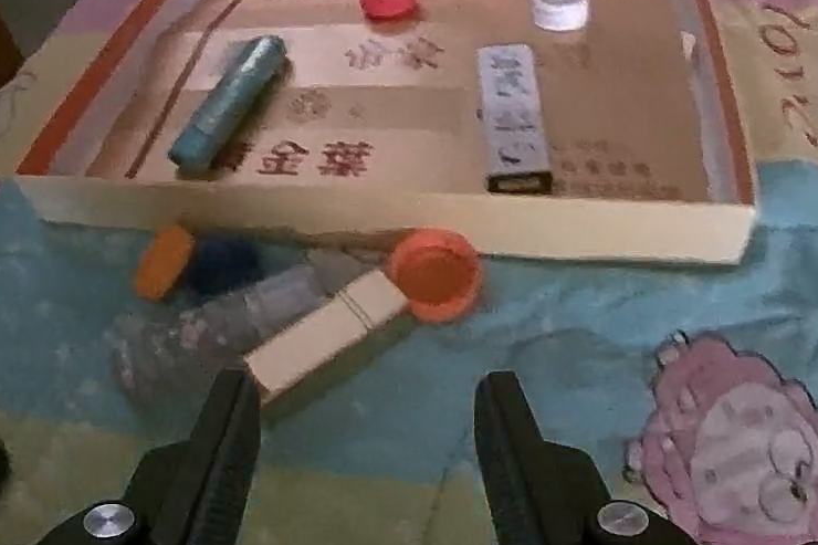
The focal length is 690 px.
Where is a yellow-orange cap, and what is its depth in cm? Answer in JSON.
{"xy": [165, 260], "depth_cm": 24.6}
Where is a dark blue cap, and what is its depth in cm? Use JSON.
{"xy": [226, 263], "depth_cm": 24.5}
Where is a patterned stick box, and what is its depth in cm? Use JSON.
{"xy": [515, 119], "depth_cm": 26.3}
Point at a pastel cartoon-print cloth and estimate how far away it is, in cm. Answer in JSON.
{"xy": [773, 341], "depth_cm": 19.5}
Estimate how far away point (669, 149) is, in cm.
25.5
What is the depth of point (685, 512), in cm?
16.6
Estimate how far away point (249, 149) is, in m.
0.30
